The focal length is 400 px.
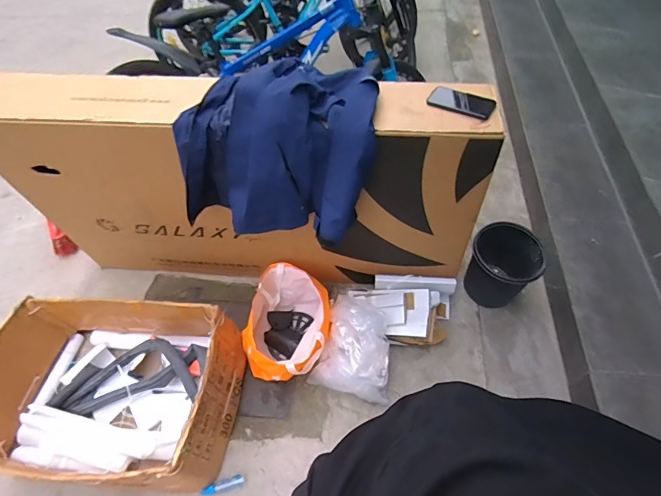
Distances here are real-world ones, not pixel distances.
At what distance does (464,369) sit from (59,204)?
1.408m

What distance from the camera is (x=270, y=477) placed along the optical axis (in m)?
1.193

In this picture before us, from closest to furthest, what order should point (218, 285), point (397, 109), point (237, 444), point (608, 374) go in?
point (397, 109) → point (608, 374) → point (237, 444) → point (218, 285)

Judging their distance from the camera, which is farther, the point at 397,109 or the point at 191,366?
the point at 191,366

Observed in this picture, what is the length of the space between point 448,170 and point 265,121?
1.548 ft

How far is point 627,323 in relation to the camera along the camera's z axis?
3.828 feet

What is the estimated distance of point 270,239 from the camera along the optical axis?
1390mm

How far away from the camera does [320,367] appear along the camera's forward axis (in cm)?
128.3

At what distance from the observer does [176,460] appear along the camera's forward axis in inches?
38.82

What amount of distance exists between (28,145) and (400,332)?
118.3cm

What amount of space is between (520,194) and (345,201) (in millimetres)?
1101

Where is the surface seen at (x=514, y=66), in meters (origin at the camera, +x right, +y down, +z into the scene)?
(0.944, -0.925, 1.948)

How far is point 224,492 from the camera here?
1177mm

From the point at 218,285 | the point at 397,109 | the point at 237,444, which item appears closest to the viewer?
the point at 397,109

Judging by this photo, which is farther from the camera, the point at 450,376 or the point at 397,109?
the point at 450,376

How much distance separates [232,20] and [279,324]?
1480mm

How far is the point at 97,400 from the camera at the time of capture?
1306 mm

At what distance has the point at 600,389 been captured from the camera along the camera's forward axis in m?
1.112

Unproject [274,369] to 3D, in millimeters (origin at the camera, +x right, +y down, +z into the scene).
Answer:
(-164, 362, 1201)

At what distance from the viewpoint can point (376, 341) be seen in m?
1.205

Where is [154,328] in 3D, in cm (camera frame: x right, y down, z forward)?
(-57.4, 26.5, 134.5)

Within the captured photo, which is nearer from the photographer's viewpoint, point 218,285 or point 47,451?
point 47,451

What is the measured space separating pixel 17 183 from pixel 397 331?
4.046ft
